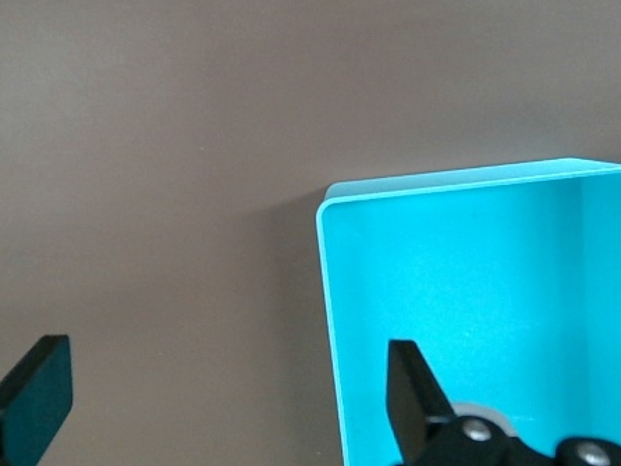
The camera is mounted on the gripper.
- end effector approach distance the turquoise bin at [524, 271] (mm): 294
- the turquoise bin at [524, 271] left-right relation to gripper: right
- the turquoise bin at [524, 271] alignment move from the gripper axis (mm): 236 to the right, then 77 down
